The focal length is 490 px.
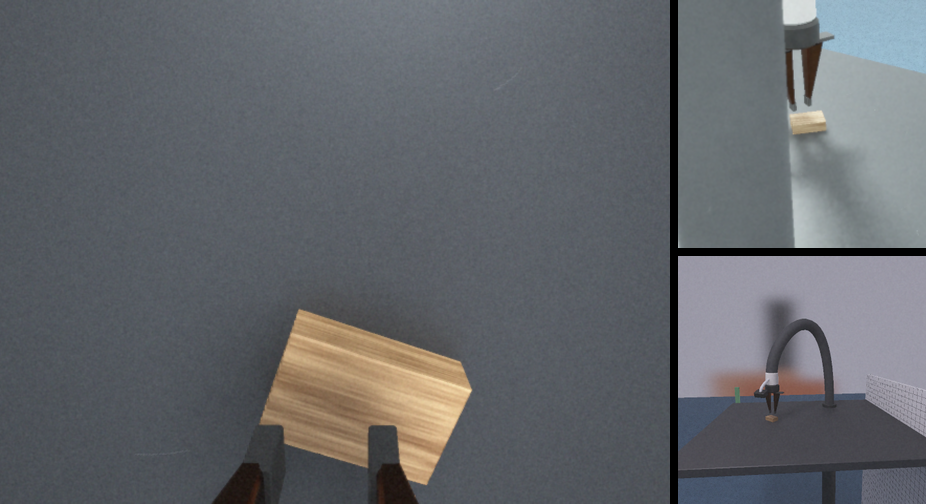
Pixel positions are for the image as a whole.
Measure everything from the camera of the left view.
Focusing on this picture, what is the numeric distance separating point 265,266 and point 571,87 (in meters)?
0.102

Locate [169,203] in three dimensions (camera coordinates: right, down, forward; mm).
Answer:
(-48, -14, 147)

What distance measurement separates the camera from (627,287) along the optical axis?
14.8 cm

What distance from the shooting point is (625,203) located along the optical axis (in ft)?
0.461

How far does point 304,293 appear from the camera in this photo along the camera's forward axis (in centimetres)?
15.3

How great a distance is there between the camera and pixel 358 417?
0.473 feet

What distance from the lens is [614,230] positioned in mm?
143

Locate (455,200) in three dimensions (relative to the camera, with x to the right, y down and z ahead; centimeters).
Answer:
(3.6, -1.5, 14.3)

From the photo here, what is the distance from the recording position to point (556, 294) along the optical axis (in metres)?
0.150

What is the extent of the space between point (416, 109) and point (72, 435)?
155mm

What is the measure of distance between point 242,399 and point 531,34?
141mm

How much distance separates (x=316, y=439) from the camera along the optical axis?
147 millimetres

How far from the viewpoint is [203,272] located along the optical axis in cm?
15.3

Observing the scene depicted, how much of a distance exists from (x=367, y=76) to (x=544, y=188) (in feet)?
0.200

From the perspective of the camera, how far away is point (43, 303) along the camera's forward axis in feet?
0.520

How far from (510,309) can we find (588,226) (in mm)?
34

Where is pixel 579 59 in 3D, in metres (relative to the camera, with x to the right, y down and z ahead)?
(0.068, -0.053, 0.130)

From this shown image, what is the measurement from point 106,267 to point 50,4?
0.237ft
